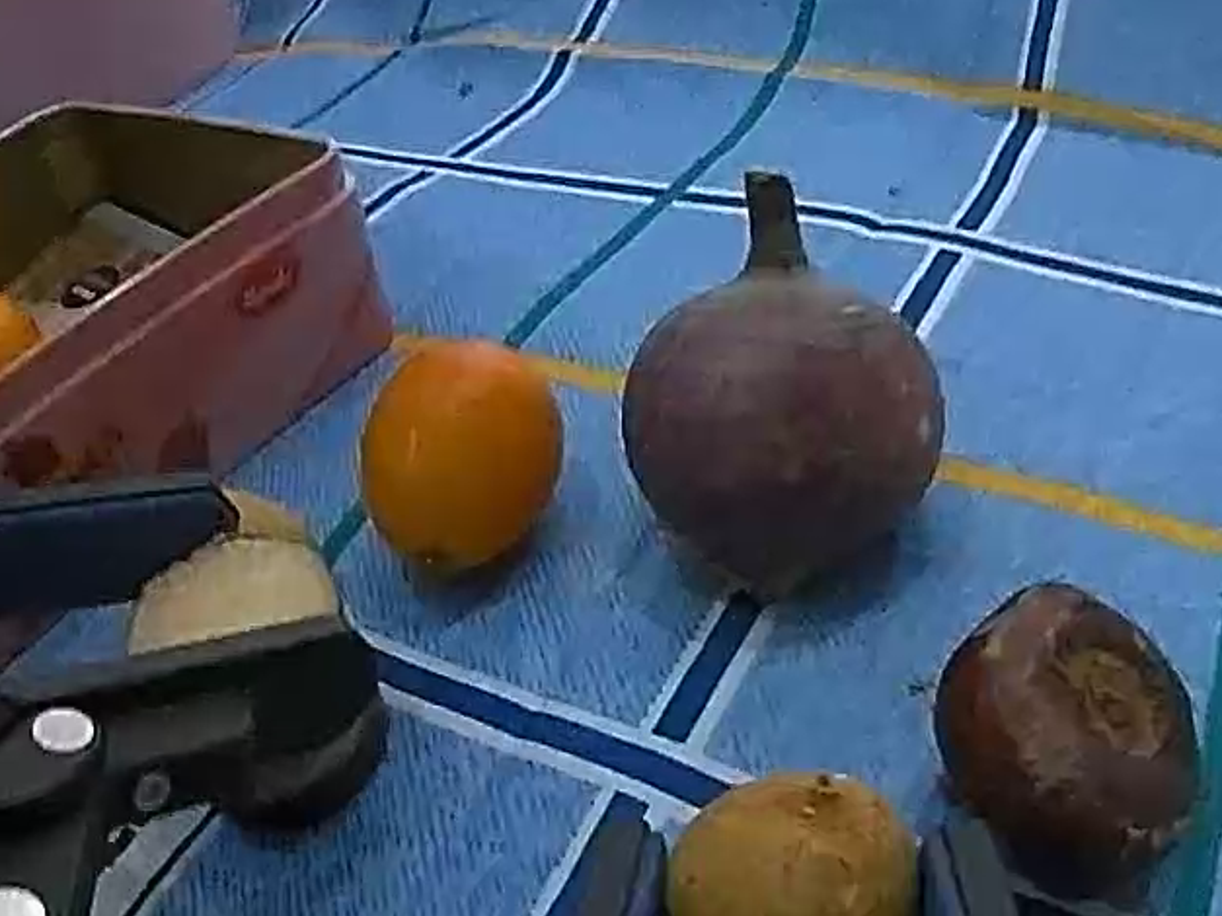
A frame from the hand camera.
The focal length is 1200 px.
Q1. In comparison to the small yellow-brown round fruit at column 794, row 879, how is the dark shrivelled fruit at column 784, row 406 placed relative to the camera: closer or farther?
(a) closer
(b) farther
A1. (b)

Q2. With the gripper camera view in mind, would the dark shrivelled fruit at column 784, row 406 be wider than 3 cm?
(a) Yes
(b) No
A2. (a)

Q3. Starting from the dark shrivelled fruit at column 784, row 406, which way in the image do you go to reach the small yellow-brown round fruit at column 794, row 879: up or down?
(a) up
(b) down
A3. (b)

